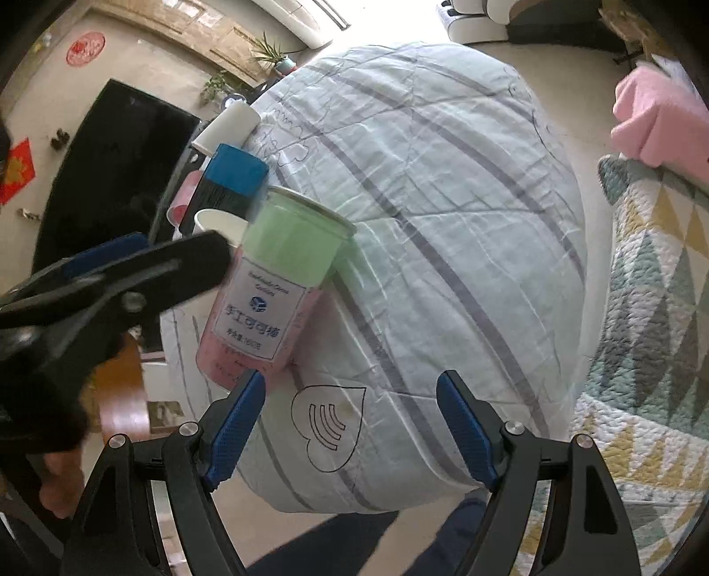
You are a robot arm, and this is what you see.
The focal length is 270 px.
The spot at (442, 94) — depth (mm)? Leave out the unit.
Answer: 162
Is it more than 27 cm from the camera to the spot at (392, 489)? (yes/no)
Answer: No
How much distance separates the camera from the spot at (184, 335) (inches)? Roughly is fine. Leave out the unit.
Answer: 12
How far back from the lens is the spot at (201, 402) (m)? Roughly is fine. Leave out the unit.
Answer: 0.27
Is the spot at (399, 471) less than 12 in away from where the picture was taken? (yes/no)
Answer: Yes
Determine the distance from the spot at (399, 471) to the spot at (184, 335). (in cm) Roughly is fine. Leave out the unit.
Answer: 31
